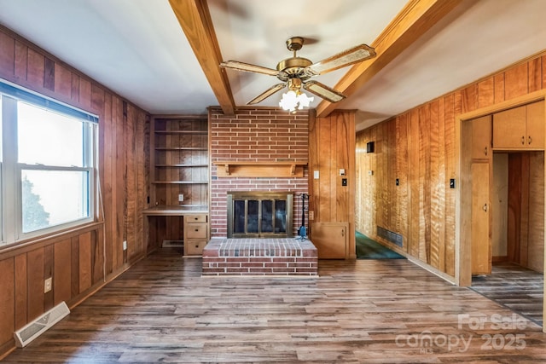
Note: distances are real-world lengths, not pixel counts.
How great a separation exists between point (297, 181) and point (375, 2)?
2.64m

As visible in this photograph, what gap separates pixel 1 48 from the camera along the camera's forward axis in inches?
70.4

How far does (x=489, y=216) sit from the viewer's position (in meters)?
3.23

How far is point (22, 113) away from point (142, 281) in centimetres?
213

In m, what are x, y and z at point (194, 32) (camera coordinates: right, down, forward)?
(-0.52, -0.99, 1.63)

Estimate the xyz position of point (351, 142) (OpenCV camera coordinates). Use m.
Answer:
(1.27, -0.64, 4.00)

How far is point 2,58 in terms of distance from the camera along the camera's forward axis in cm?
179

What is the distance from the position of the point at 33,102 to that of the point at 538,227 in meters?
6.07

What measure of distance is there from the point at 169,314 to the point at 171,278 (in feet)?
2.96

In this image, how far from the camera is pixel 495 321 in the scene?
2236mm

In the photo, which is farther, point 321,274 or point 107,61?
point 321,274

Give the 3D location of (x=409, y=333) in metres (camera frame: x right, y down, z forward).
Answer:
(1.15, 1.28, 2.07)

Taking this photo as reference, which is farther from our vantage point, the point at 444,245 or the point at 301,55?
the point at 444,245

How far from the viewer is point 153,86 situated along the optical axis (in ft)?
9.64

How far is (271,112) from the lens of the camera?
3.87m

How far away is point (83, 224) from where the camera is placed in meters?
2.65

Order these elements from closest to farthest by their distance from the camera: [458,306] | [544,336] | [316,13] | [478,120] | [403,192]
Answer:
[316,13]
[544,336]
[458,306]
[478,120]
[403,192]

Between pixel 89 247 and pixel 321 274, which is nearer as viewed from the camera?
pixel 89 247

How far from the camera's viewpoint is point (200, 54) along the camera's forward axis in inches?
75.1

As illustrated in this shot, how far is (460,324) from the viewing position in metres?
2.20

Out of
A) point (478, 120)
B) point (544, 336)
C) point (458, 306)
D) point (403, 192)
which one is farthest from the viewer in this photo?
point (403, 192)

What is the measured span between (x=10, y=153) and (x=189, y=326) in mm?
1975

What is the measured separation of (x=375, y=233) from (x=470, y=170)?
2.49 m
